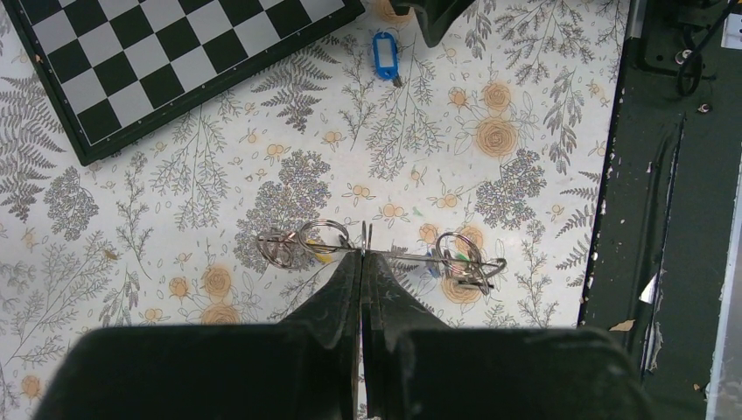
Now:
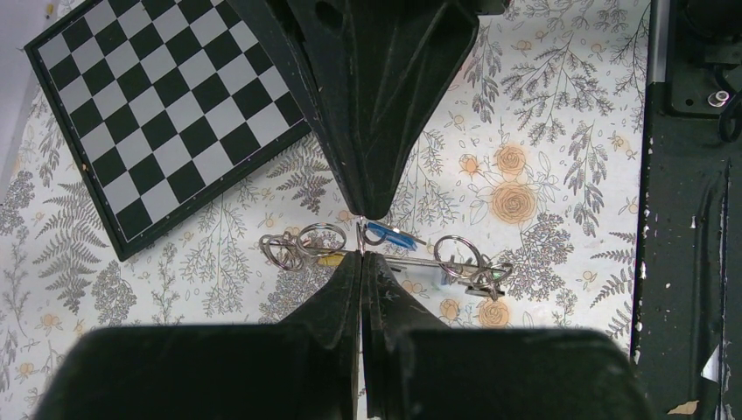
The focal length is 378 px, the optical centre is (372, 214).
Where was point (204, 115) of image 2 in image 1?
[185, 15]
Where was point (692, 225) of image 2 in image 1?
[648, 169]
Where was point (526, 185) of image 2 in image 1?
[509, 122]
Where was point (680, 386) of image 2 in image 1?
[622, 307]
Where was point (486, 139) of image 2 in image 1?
[476, 75]
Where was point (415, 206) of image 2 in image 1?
[402, 132]
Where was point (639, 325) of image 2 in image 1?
[594, 255]
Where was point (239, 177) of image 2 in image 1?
[222, 87]
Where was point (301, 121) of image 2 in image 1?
[294, 34]
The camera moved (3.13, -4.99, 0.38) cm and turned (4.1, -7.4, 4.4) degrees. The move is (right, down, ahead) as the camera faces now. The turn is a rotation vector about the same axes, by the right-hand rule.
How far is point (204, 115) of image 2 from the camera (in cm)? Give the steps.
Same point in image 1: (185, 15)
Lens distortion: small
Corrected for the turn = (185, 15) rotated by (-4.1, 7.4, -4.4) degrees = (235, 70)
Parallax in y = 70 - 115 = -45 px
Pixels from centre = 70 - 214 = -144 px
Depth = (focal length · move down - pixels from centre · move ahead) / parallax = (378 · (-4.99) - (-144) · 0.38) / (-45) = (-1886.22 - (-54.72)) / (-45) = -1831.5 / (-45) = 40.7 cm
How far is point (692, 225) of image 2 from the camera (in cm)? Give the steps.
Same point in image 1: (648, 169)
Lens distortion: small
Corrected for the turn = (648, 169) rotated by (-4.1, 7.4, -4.4) degrees = (724, 168)
Parallax in y = 168 - 225 = -57 px
Pixels from centre = 168 - 214 = -46 px
Depth = (focal length · move down - pixels from centre · move ahead) / parallax = (378 · (-4.99) - (-46) · 0.38) / (-57) = (-1886.22 - (-17.48)) / (-57) = -1868.74 / (-57) = 32.8 cm
